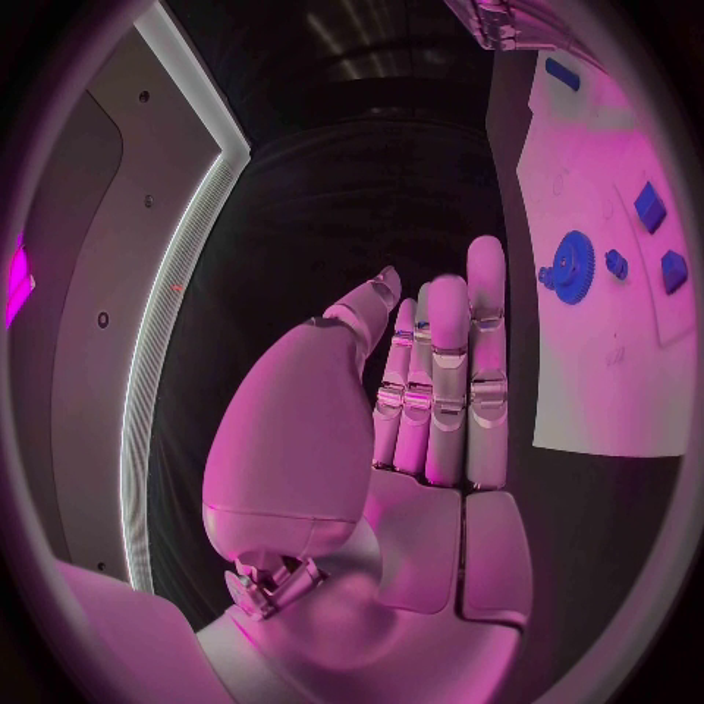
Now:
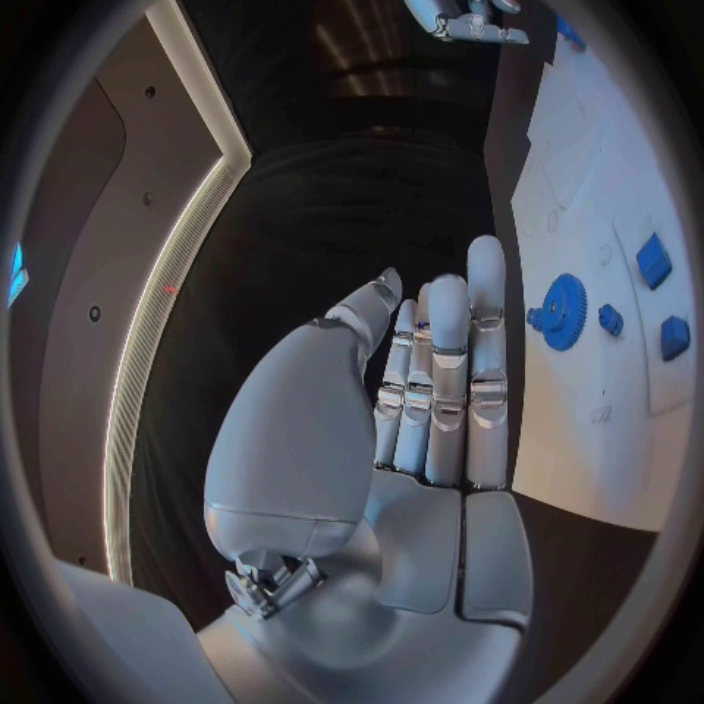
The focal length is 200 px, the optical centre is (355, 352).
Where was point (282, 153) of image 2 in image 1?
[281, 143]
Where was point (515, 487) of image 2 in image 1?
[536, 443]
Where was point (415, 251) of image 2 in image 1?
[422, 228]
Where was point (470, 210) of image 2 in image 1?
[474, 185]
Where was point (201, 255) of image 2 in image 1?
[206, 252]
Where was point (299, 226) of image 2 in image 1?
[304, 213]
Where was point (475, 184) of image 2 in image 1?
[478, 159]
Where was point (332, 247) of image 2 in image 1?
[338, 230]
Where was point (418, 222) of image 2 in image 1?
[423, 199]
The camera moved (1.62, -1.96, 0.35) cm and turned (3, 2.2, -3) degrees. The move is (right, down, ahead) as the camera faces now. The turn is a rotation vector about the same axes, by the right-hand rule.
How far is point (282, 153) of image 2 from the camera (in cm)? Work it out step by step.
Same point in image 1: (281, 143)
Lens distortion: too large to triangulate
Depth ≈ 115.3 cm
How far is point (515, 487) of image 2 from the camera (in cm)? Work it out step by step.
Same point in image 1: (536, 443)
Lens distortion: too large to triangulate
Depth ≈ 16.5 cm
